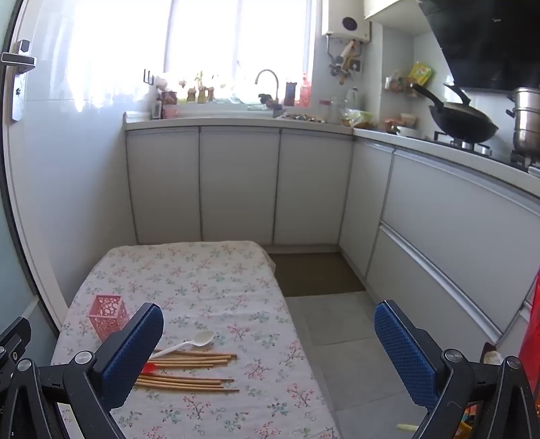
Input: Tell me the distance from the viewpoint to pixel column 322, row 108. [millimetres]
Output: 1679 millimetres.
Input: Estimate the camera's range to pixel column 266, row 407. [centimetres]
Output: 37.2 centimetres.
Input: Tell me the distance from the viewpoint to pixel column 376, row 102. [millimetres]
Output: 1457 millimetres.
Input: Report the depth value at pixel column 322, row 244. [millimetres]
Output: 1489 millimetres.
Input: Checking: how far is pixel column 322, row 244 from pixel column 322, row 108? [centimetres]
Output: 97.9 centimetres.
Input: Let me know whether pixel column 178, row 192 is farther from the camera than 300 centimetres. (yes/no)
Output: No.
